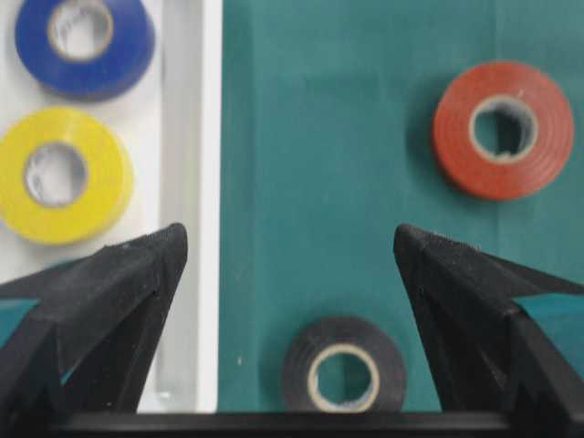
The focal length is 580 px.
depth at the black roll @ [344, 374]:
32.2 cm
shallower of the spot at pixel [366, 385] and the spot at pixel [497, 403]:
The spot at pixel [497, 403]
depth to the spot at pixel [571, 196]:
32.7 cm
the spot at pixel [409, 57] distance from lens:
33.9 cm
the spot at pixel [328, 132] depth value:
33.7 cm
